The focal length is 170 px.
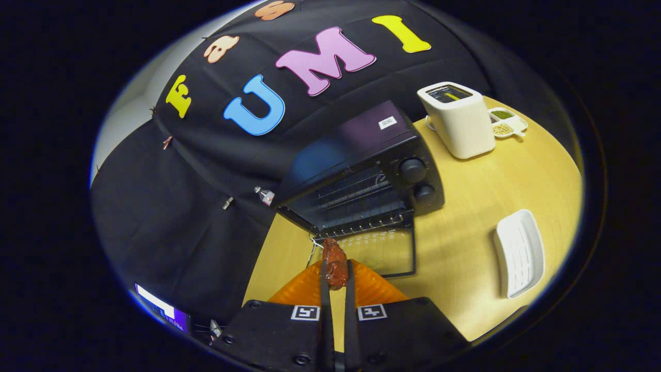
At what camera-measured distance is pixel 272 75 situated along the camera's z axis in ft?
1.737

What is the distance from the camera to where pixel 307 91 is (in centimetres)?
59.9

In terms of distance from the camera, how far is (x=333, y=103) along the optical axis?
0.636 meters

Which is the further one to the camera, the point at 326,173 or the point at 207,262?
the point at 207,262

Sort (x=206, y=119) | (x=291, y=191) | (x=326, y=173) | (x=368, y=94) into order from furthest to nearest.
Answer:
(x=206, y=119)
(x=368, y=94)
(x=291, y=191)
(x=326, y=173)

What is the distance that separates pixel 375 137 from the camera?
0.824 ft

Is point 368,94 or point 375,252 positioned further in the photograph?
point 368,94

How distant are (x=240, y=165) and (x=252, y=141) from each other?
19.6 cm

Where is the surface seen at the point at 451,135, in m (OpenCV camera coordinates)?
(0.249, -0.143, 0.282)

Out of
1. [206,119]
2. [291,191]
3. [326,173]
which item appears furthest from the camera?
[206,119]

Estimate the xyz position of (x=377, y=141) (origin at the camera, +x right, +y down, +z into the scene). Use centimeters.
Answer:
(6.3, -8.8, 23.9)

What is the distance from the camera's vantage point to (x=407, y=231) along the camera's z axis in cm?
31.9

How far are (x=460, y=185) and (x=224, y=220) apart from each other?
1165 millimetres

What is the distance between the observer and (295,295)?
0.265 ft

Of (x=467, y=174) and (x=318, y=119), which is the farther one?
(x=318, y=119)

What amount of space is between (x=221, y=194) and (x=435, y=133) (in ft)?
3.999

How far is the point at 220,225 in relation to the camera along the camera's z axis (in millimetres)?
860

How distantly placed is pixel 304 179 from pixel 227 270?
36.00 inches

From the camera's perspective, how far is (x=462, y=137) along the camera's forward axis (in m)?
0.265

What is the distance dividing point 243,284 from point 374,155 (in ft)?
3.533

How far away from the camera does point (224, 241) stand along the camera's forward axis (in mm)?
830

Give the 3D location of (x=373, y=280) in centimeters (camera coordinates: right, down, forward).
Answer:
(2.6, 6.9, 9.9)

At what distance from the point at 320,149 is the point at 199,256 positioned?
982 mm
